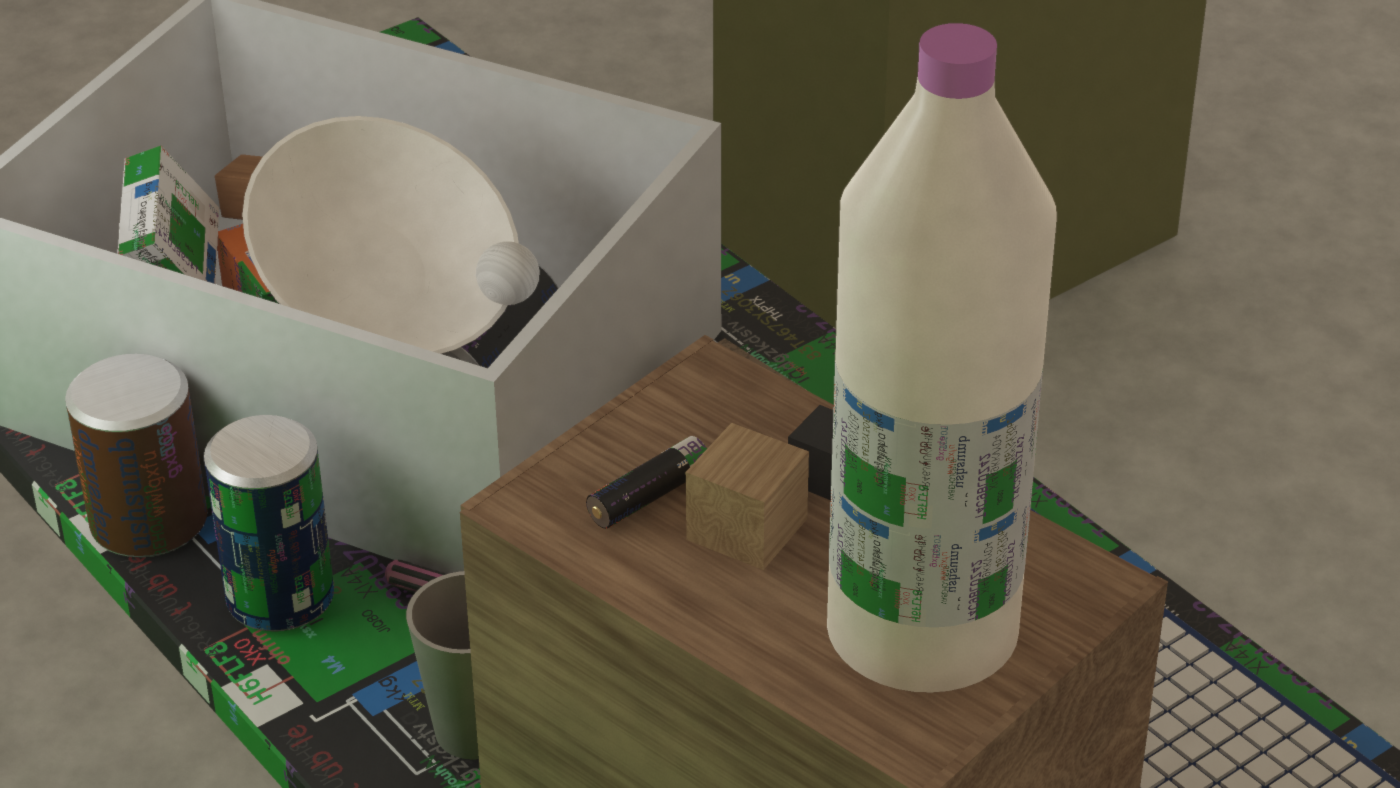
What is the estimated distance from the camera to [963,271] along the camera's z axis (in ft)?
3.625

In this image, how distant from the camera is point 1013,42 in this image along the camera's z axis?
316.4 cm

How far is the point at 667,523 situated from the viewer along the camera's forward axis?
1.340 meters

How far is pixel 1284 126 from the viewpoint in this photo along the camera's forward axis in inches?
148.51

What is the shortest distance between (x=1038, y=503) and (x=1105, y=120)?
5.373ft

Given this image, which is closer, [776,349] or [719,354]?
[719,354]

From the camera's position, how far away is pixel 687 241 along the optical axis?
5.981 ft

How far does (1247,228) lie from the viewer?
358.8 cm

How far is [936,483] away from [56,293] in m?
0.765

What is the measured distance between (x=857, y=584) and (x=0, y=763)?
183.9 centimetres

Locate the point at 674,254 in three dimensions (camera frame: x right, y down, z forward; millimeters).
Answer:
(-16, -90, 1809)

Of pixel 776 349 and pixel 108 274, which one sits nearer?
pixel 108 274

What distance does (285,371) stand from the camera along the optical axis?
5.537 feet

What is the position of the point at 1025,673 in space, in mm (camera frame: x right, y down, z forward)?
(147, 126, 1260)

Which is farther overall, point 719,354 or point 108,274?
point 108,274

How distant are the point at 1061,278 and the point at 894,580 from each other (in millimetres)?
2285

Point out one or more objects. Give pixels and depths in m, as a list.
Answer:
- block (747,495): 1.292 m
- battery (644,483): 1.338 m

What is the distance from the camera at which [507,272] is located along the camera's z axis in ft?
5.681
